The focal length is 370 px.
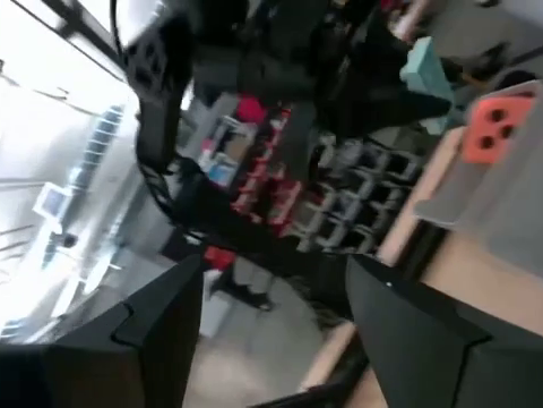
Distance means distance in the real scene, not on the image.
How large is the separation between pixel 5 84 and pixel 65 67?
616mm

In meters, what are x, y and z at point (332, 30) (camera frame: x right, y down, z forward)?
(0.044, -0.128, 0.275)

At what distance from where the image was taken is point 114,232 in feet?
15.324

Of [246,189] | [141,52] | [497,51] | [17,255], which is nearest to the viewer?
[141,52]

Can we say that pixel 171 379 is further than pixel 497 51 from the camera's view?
No

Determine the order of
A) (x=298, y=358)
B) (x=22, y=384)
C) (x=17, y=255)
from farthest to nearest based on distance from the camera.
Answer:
1. (x=17, y=255)
2. (x=298, y=358)
3. (x=22, y=384)

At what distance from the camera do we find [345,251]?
225.9 centimetres

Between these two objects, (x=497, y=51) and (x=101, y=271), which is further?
(x=101, y=271)

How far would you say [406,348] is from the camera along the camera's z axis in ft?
0.249

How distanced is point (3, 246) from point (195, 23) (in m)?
4.201

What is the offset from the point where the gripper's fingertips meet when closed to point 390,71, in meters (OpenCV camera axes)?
(0.090, -0.120, 0.178)

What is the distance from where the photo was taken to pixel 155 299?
0.236ft

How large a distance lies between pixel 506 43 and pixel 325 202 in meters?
1.579

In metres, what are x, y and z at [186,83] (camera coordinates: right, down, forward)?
(-0.079, -0.111, 0.332)

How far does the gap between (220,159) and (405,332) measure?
227.5cm

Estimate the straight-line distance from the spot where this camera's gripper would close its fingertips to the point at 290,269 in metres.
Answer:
0.481

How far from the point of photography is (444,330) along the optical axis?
0.212 feet

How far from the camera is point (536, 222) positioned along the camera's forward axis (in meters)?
0.396

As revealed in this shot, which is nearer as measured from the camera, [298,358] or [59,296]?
[298,358]

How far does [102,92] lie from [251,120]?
7.951 feet

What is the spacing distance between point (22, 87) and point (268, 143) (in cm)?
222.8

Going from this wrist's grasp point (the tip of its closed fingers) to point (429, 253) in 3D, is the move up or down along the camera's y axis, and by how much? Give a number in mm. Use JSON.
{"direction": "down", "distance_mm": 60}

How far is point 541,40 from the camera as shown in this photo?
7.154 ft

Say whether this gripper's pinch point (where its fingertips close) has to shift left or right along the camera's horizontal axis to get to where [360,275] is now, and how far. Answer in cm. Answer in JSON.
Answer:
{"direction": "right", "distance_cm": 2.2}

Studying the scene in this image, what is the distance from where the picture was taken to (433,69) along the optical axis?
0.272 m

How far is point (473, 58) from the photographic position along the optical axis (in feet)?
9.003

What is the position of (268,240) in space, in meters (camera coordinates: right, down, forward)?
(-0.006, 0.058, 0.581)
